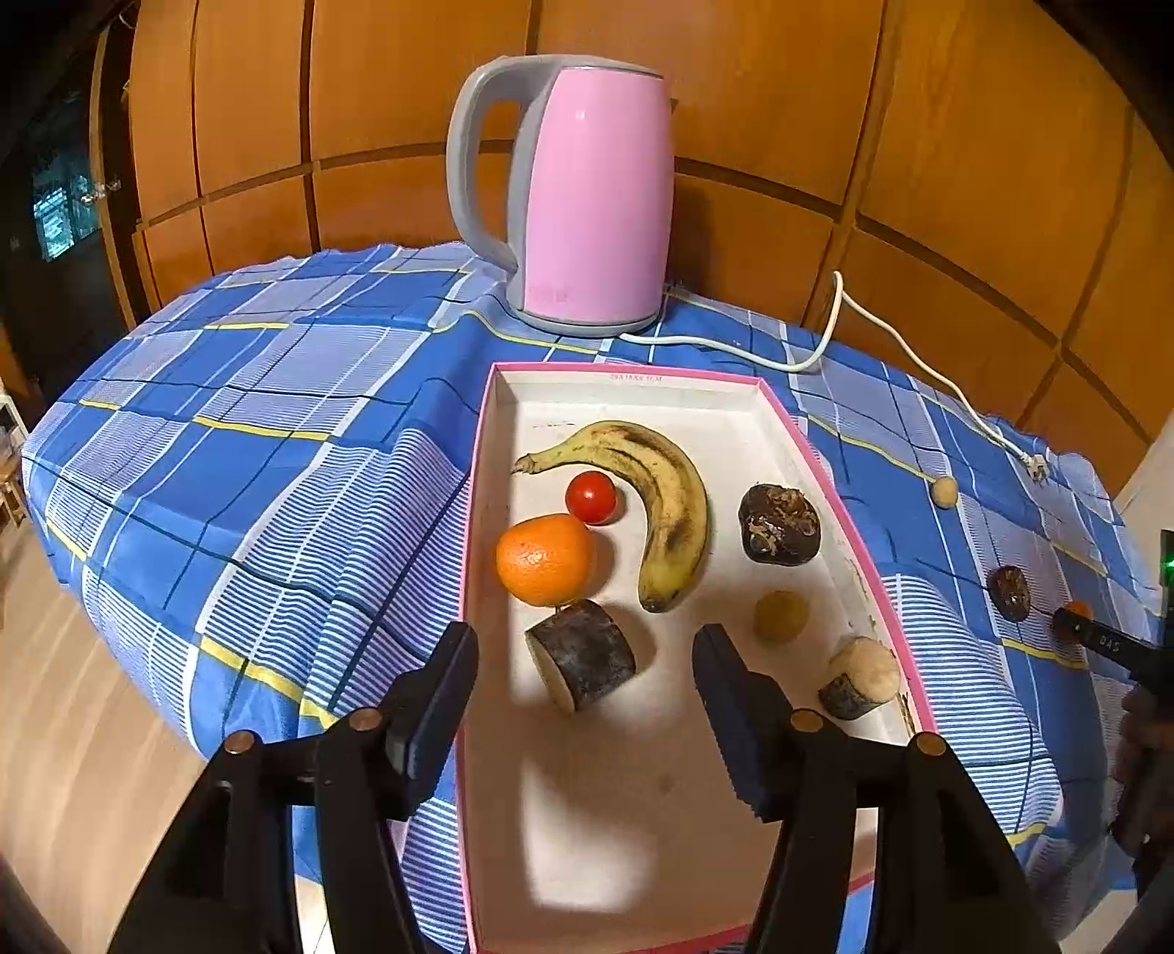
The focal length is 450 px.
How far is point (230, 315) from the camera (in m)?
0.407
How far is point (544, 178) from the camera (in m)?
0.268
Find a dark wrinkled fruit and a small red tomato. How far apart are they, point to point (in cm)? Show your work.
Dark wrinkled fruit: pixel (780, 521), depth ≈ 20.7 cm
Small red tomato: pixel (593, 492), depth ≈ 21.3 cm
Offset across the image ≈ 9.3 cm
Depth offset = 21.3 − 20.7 = 0.6 cm
Distance = √(offset across the image² + depth offset²) = √(9.3² + 0.6²) = 9.3 cm
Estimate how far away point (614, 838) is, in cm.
13.0
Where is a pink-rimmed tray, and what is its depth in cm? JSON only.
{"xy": [605, 829], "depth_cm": 13.3}
